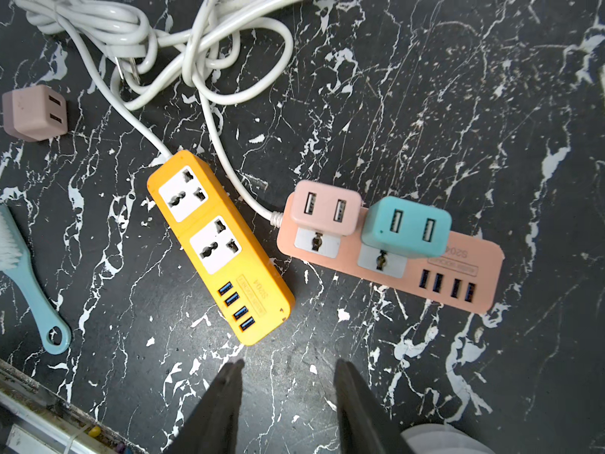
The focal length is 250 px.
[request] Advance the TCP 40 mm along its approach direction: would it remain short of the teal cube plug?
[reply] yes
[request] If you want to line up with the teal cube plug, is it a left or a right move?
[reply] right
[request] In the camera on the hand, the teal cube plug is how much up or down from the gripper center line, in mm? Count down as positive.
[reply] -25
